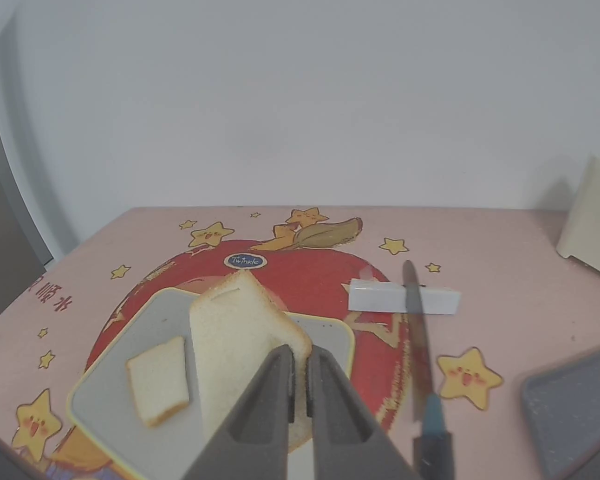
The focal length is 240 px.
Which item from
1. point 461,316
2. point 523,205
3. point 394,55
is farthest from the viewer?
point 523,205

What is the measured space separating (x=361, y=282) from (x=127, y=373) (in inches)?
10.40

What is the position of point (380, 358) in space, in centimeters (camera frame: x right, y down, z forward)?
(7.2, 10.8, 20.0)

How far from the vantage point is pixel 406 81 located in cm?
31.6

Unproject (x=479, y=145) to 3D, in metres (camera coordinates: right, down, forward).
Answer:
(0.312, -0.161, 0.341)

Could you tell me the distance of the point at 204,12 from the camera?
29.7 cm

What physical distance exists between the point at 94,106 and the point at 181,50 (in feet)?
1.007

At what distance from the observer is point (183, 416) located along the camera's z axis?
0.167 m

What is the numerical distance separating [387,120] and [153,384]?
1.523ft

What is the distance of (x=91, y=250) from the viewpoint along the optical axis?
1.365 feet

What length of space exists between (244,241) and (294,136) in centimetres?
20.2

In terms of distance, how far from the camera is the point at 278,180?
45.8 cm

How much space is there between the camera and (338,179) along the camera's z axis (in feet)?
1.421

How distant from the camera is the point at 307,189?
1.499 ft

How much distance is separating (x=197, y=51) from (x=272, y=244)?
0.378 m

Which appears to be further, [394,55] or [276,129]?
[276,129]

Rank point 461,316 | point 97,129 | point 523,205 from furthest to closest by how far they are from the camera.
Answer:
point 97,129 > point 523,205 > point 461,316

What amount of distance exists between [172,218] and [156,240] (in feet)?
0.290

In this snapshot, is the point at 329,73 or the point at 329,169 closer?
the point at 329,73

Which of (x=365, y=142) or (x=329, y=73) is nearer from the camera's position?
(x=329, y=73)

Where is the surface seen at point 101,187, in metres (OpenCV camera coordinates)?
(-0.577, -0.146, 0.569)

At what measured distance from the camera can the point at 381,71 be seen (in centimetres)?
31.7

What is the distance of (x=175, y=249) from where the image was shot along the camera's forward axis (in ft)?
1.281
